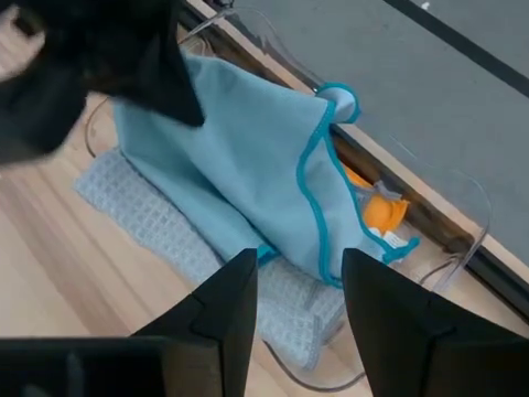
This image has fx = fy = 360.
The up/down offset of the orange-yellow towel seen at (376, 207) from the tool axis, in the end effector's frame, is 59 millimeters down.
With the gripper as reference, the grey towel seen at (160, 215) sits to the left.
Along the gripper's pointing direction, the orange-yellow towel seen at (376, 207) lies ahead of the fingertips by 192 millimeters.
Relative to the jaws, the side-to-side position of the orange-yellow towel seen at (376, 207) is 80 millimeters right.
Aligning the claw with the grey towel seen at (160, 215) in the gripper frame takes 85 millimeters left and 37 millimeters down.
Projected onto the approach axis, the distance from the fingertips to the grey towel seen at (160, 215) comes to 124 millimeters.
